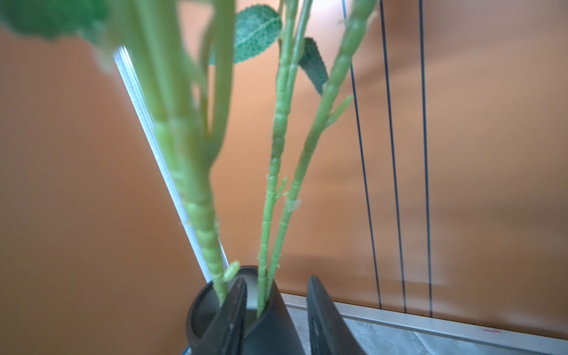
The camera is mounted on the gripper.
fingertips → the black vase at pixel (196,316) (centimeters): 10
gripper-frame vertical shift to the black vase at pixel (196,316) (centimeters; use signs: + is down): 7
